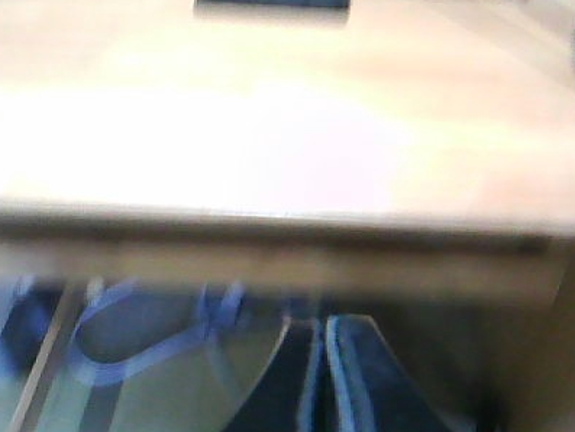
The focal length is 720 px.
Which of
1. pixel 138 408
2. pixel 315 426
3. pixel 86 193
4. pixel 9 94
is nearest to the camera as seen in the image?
pixel 315 426

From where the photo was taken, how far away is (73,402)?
4.336 ft

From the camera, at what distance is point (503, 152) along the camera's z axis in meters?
0.609

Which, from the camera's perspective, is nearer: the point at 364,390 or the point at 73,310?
the point at 364,390

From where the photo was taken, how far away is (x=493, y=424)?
1228 mm

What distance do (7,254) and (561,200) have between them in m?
0.457

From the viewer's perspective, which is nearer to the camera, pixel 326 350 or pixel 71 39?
pixel 326 350

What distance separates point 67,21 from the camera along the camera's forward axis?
76.4 centimetres

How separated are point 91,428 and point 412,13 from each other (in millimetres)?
909

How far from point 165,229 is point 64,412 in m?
0.827

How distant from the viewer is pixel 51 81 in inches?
26.79

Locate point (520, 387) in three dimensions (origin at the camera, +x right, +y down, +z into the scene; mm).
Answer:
(355, 261, 1088)

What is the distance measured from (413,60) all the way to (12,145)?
384 millimetres

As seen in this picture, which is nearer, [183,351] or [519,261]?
[519,261]

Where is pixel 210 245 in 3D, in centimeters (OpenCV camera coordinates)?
(-6.3, 2.5, 60.3)

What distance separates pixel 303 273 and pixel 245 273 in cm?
4.9

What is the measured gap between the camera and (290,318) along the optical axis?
56.96 inches

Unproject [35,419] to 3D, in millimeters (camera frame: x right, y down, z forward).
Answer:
(-400, 325, 1191)

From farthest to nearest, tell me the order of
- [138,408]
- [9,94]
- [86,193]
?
1. [138,408]
2. [9,94]
3. [86,193]

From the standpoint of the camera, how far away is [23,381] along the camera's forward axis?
1.361 m

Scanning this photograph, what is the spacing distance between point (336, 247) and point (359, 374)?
1.656 ft

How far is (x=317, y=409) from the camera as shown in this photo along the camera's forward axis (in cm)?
9.0

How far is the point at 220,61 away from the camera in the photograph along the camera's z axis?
70.9 cm
